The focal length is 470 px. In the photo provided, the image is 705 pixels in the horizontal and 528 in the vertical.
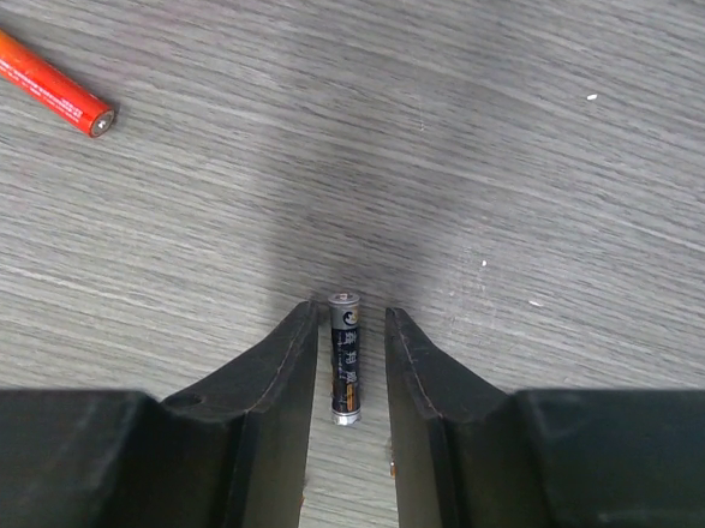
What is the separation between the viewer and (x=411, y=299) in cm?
15.0

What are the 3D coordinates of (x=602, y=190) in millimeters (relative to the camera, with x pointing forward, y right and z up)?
(141, 76, 22)

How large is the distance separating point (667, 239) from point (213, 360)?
0.150 m

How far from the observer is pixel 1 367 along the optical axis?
6.24 inches

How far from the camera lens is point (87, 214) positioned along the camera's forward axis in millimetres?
145

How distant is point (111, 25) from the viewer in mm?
132

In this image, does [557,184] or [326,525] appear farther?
[326,525]

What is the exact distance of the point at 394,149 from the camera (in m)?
0.139

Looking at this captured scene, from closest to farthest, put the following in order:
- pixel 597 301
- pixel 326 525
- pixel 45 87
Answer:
pixel 45 87, pixel 597 301, pixel 326 525

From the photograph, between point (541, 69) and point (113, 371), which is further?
point (113, 371)

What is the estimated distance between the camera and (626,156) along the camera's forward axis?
138 millimetres

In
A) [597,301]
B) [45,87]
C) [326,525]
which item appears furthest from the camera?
[326,525]

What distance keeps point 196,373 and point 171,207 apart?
56 mm

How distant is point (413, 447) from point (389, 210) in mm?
84

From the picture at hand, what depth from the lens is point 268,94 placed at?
0.445ft

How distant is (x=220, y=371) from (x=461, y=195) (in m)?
0.088

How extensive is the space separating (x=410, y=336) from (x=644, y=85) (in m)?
0.101

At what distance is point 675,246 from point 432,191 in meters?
0.079

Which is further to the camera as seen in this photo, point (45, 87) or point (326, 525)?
point (326, 525)

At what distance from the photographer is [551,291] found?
0.487 feet

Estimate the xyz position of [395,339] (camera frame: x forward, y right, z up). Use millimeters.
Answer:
(111, 10, -18)

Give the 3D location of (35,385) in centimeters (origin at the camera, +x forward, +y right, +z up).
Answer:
(16.0, -10.8, -4.1)

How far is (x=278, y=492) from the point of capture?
76mm
